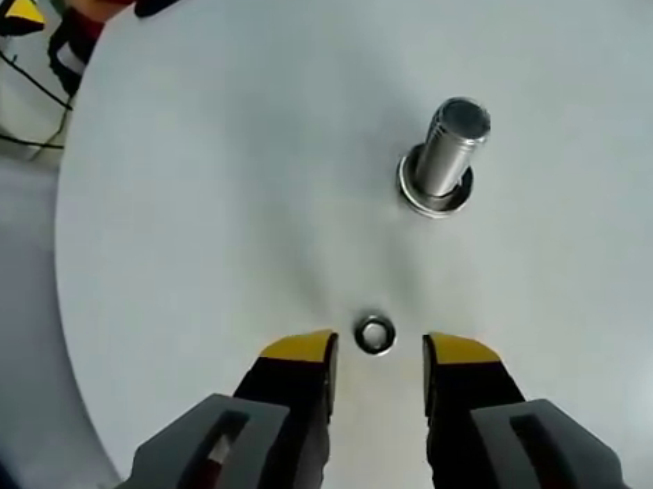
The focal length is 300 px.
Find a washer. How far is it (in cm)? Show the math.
Position in the image: (375, 335)
Endpoints: (354, 334), (395, 334)
Apparent size = 395 − 354 = 41 px
Physical size ≈ 1.9 cm
Depth = focal length × physical size ÷ apparent size = 300 × 1.9 ÷ 41 = 13.9 cm
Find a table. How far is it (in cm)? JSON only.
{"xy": [189, 146], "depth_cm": 16.3}
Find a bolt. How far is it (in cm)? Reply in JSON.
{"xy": [443, 157], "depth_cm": 9.9}
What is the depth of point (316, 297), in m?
0.137
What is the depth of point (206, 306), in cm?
13.5
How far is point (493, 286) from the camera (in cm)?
13.6
